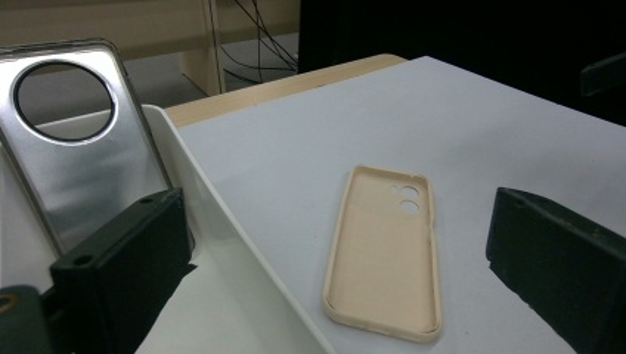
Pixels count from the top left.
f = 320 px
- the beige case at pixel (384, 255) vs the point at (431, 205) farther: The point at (431, 205).
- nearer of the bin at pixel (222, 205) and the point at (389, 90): The bin at pixel (222, 205).
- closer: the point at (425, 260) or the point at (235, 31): The point at (425, 260).
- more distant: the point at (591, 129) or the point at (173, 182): The point at (591, 129).
